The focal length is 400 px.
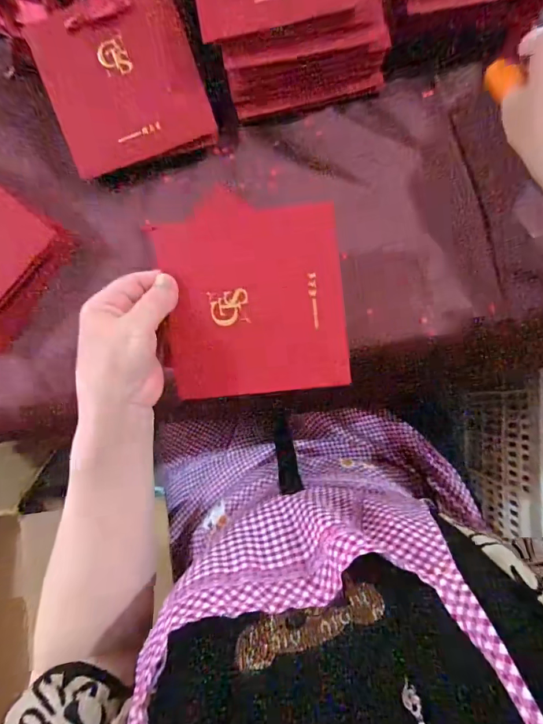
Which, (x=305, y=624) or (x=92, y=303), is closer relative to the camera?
(x=305, y=624)

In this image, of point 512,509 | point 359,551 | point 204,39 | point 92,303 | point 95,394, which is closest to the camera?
point 359,551

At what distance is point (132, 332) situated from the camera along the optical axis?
281 millimetres

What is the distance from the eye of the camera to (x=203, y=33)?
344 mm

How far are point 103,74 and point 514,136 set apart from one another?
36.6 centimetres

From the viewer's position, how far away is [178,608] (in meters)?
0.236

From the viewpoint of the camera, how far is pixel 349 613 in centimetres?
22.7

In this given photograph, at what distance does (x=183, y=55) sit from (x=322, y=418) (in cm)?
43.4

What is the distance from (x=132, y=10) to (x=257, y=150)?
15.2 centimetres

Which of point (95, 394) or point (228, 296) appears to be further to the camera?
point (228, 296)

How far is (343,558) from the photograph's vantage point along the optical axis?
23.3 cm

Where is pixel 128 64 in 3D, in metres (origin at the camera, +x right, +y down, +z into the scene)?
(-0.130, -0.271, 0.373)

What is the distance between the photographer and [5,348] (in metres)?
0.402

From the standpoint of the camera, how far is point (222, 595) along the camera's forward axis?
0.792 feet

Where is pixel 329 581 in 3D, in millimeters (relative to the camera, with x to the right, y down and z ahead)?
(36, 135, 245)

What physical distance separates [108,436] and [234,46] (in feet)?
1.122

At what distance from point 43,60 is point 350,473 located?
0.493 meters

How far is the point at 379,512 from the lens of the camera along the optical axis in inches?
11.68

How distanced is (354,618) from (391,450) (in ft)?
0.993

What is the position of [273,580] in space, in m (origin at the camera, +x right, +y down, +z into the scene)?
(0.002, 0.140, 0.258)

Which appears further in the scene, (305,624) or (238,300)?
(238,300)

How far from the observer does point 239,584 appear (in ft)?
0.829

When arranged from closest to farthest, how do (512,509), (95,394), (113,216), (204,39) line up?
(95,394) < (204,39) < (113,216) < (512,509)
